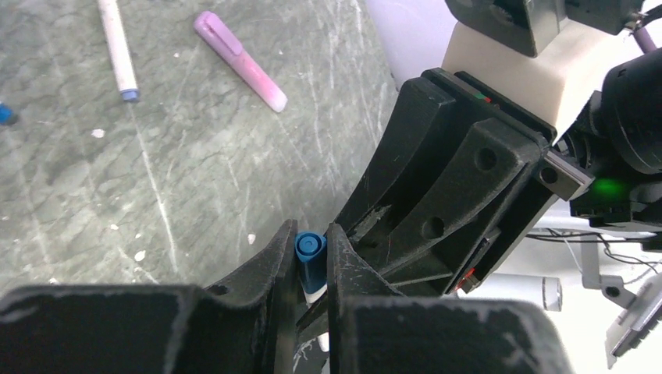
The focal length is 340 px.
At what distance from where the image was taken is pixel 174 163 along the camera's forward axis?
28.3 centimetres

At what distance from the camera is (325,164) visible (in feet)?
1.46

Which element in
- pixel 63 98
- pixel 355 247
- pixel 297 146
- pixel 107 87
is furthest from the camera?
pixel 297 146

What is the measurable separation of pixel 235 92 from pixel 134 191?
0.14 metres

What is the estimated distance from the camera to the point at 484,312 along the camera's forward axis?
0.110ft

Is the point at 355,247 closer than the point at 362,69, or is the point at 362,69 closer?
the point at 355,247

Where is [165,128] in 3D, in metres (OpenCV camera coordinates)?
(-0.137, -0.051, 0.279)

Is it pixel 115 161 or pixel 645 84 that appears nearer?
pixel 645 84

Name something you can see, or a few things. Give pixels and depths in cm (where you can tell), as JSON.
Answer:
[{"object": "blue cap", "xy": [310, 255]}, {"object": "tabletop", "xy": [195, 179], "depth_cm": 29.7}]

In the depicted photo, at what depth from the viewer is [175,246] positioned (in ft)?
0.91

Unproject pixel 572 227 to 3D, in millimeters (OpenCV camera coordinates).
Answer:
(290, 45, 399)

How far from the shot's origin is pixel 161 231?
27.0 centimetres

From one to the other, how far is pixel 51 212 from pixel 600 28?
292 millimetres

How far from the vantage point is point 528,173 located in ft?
0.39

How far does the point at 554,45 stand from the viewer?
11.3 centimetres

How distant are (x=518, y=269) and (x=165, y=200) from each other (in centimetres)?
89.1

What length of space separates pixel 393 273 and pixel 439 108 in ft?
0.25

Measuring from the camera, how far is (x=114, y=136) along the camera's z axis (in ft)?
0.81
